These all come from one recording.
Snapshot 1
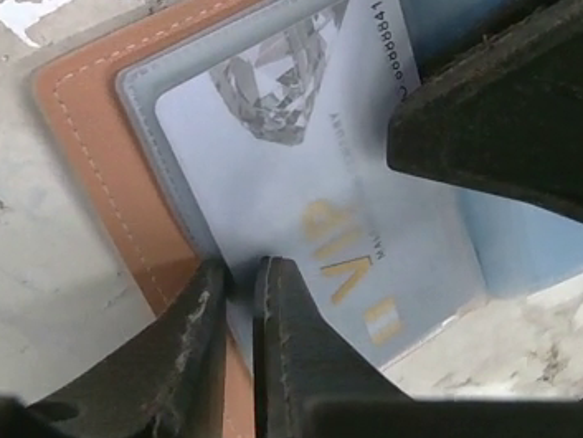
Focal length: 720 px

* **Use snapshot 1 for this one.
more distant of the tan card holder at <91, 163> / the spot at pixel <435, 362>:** the spot at pixel <435, 362>
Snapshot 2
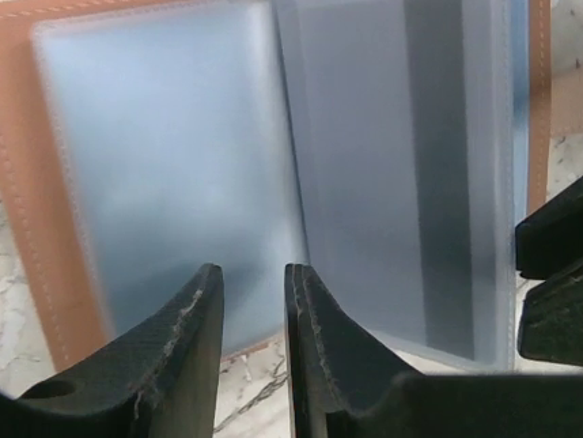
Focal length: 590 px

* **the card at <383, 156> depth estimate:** 0.145 m
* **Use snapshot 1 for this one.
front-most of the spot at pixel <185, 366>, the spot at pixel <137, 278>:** the spot at pixel <185, 366>
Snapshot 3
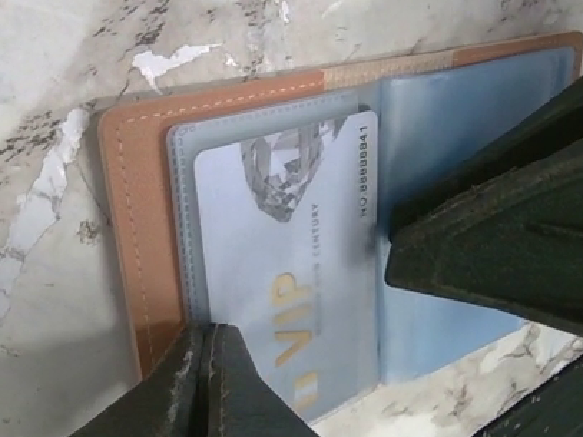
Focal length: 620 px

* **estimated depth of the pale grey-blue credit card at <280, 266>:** 0.158 m
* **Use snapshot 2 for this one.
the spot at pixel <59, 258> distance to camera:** 0.151 m
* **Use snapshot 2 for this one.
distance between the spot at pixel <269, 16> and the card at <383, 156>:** 0.045 m
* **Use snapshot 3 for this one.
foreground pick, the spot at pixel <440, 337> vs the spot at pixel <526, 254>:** the spot at pixel <526, 254>
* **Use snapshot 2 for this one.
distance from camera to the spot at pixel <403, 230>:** 0.151 m
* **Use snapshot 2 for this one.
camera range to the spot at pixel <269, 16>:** 0.145 m
